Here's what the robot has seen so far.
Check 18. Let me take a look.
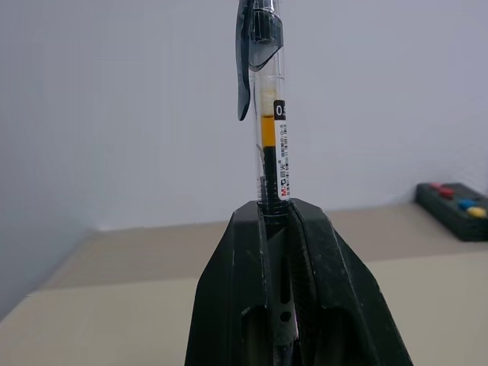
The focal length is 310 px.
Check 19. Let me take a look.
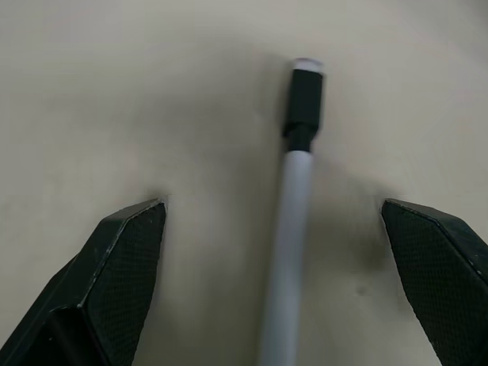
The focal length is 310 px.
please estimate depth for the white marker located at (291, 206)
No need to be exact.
about 0.10 meters
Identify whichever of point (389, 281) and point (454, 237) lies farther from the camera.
point (389, 281)
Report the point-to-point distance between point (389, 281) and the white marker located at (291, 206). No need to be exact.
about 0.04 meters
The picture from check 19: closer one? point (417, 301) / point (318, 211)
point (417, 301)
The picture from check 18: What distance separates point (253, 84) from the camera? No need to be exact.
about 0.10 meters
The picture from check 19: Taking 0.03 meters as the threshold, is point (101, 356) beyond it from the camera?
yes
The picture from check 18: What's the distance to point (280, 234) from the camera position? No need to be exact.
about 0.09 meters
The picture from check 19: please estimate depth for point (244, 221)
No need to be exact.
about 0.10 meters
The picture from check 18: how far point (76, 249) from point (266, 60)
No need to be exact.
about 0.66 meters
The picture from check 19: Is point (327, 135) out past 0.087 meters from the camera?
yes
